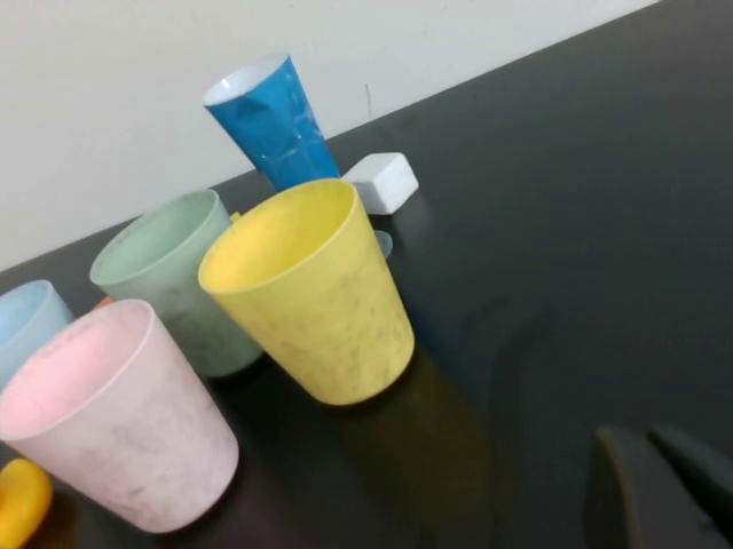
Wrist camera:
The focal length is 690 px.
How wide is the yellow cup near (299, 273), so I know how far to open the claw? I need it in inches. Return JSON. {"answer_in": 2.6}
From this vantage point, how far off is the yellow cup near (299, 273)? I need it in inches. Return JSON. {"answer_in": 10.5}
